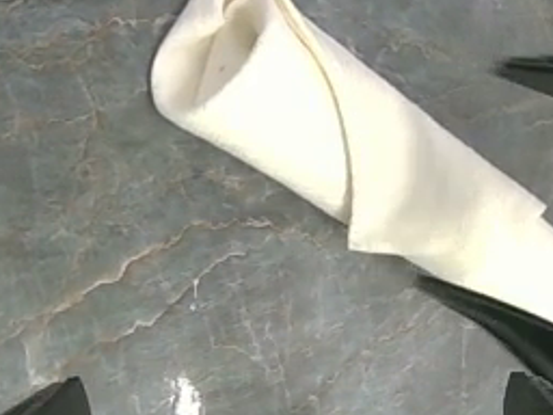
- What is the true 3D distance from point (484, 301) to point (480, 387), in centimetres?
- 17.6 centimetres.
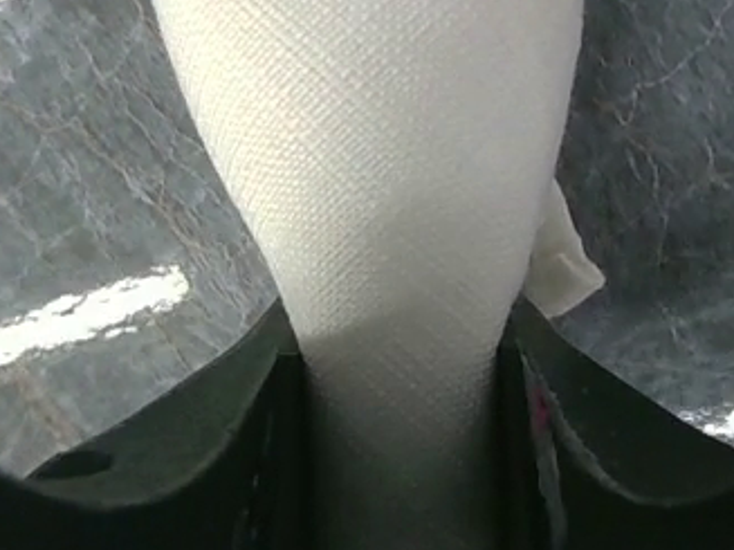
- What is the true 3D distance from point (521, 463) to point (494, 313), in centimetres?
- 2.3 centimetres.
